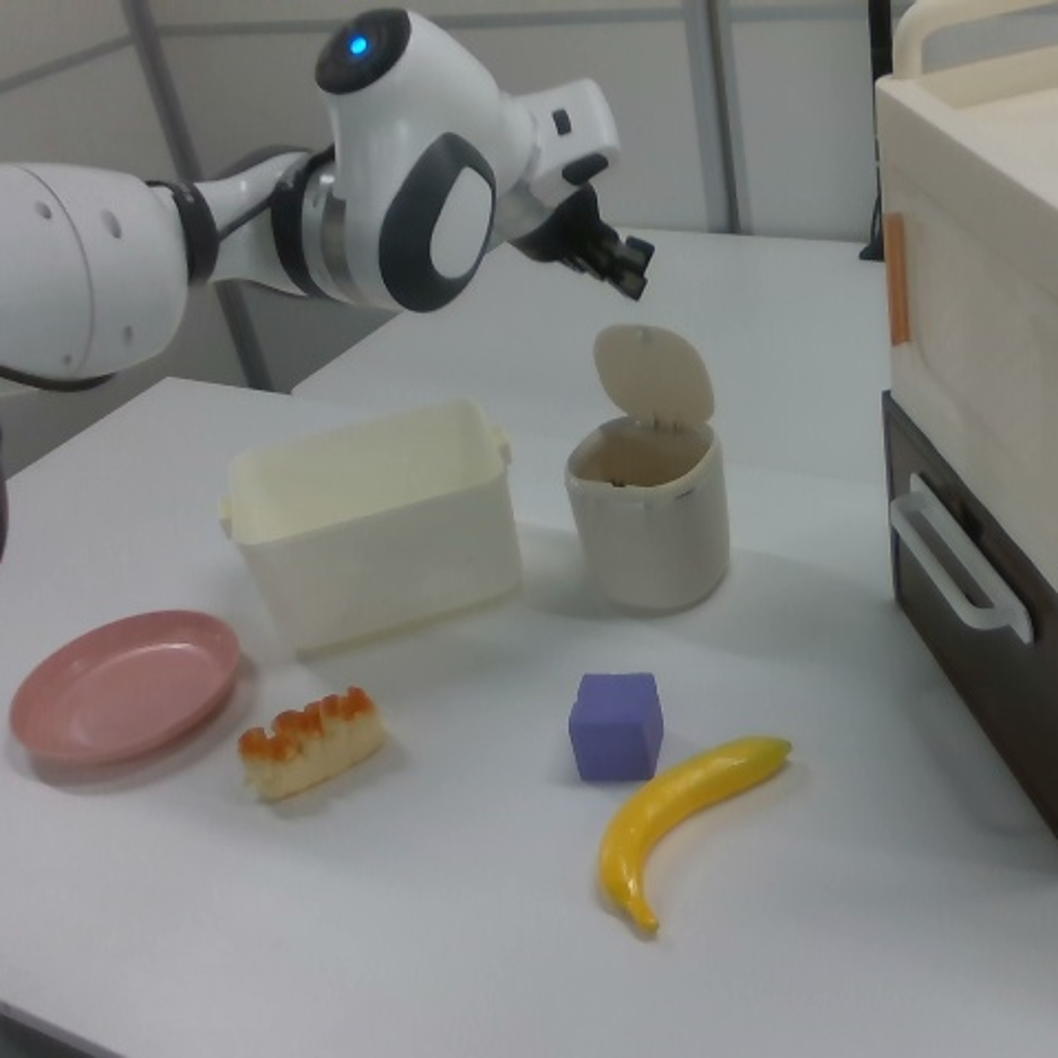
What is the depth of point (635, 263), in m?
1.021
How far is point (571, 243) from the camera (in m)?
0.992
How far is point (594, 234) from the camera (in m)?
1.002
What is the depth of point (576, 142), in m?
0.917
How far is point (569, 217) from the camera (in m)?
0.974
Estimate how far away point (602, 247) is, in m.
1.012
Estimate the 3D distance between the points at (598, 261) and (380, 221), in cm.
25.5
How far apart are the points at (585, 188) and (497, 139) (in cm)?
11.6
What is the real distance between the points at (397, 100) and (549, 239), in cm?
19.0
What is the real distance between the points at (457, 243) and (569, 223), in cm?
14.7
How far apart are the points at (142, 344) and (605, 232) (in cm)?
41.9
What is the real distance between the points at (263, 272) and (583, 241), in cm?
23.6
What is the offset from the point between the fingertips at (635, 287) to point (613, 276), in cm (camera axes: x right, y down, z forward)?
-1.5, 0.1, -5.5
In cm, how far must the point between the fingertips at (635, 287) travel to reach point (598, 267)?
8.2
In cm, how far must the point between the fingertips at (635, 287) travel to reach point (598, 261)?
8.8
